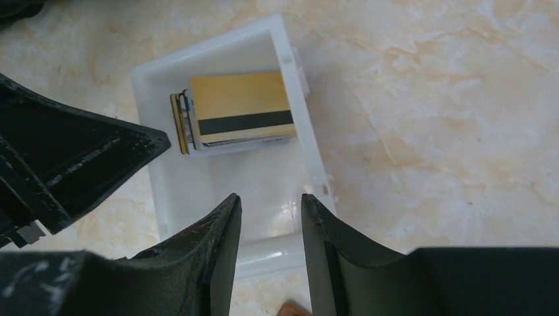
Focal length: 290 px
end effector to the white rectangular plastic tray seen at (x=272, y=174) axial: 7.9 centimeters
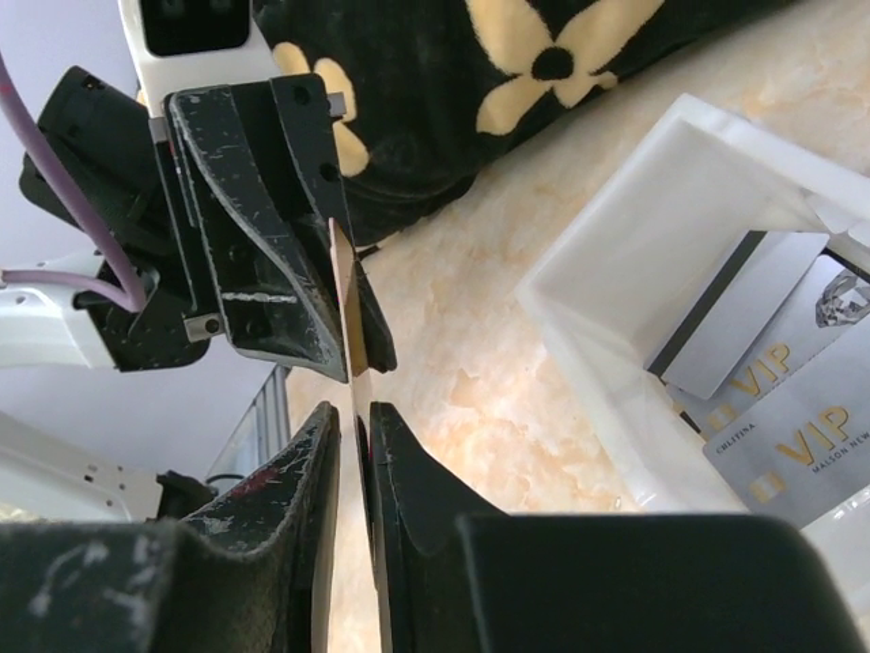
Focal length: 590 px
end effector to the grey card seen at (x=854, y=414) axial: 3.1 centimeters
